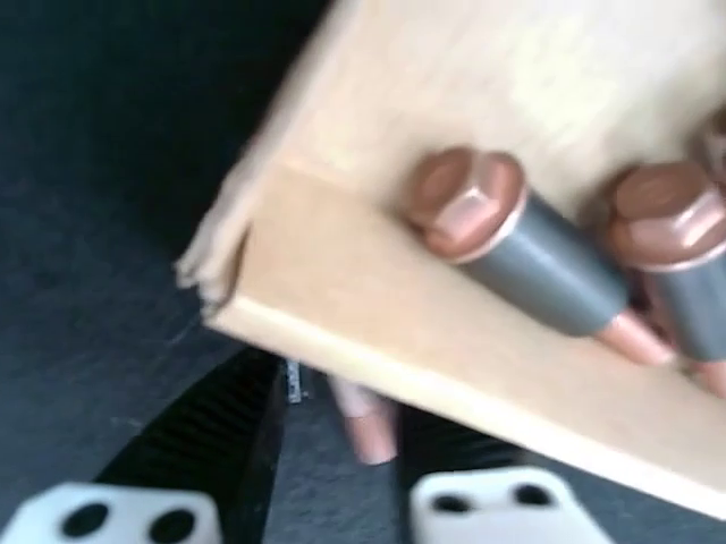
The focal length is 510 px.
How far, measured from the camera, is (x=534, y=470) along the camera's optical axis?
80 mm

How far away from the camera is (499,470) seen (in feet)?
0.26

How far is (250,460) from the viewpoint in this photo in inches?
3.47

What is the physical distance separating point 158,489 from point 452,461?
0.149 ft

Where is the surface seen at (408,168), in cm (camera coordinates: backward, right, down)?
(-12.9, 1.4, -2.4)

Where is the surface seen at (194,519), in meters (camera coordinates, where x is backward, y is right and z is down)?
(-0.071, -0.022, 0.035)

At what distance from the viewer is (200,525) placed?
0.231 ft

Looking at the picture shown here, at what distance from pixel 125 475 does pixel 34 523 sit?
0.53 inches

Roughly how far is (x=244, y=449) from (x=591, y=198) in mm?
106

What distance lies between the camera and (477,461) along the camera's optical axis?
0.08 metres

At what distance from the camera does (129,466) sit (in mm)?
81

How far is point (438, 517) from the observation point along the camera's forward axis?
7.3 cm

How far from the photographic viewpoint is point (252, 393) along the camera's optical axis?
0.335 ft

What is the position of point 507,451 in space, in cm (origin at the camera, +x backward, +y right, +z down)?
(-8.5, 2.6, 3.1)

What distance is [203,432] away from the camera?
91mm
